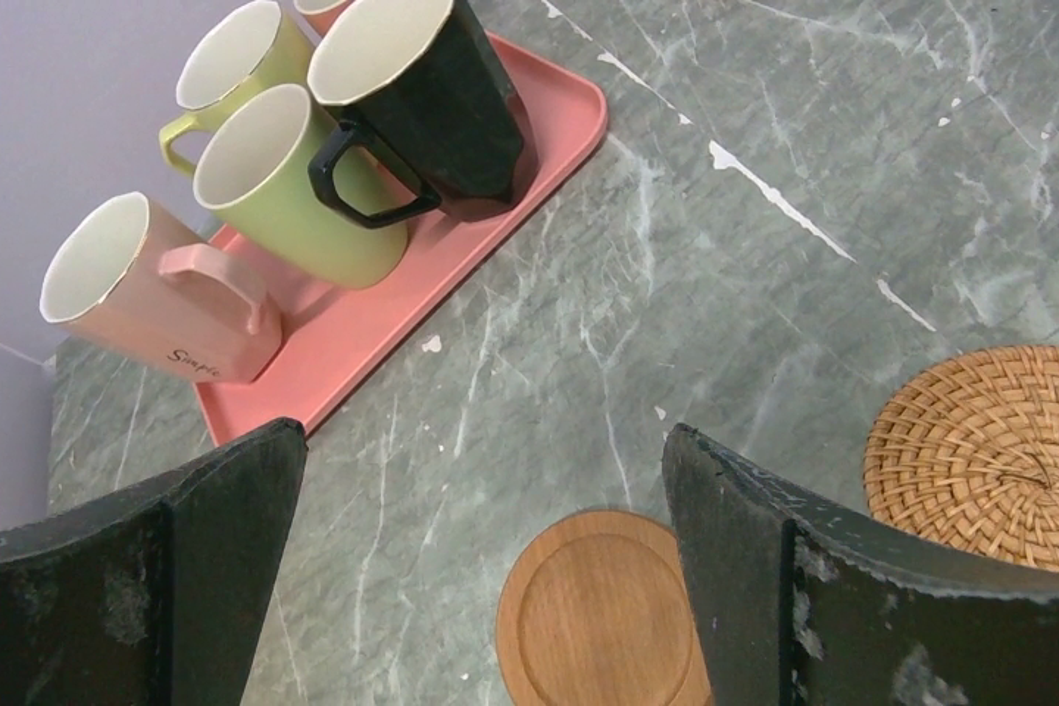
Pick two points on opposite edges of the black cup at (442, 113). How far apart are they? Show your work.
Physical size ≈ 9.9 cm
Opposite edges: (331, 113), (525, 113)
Apparent size = 525 − 331 = 194 px
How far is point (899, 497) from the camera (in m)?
0.21
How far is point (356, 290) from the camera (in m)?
0.40
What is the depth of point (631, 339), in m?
0.29
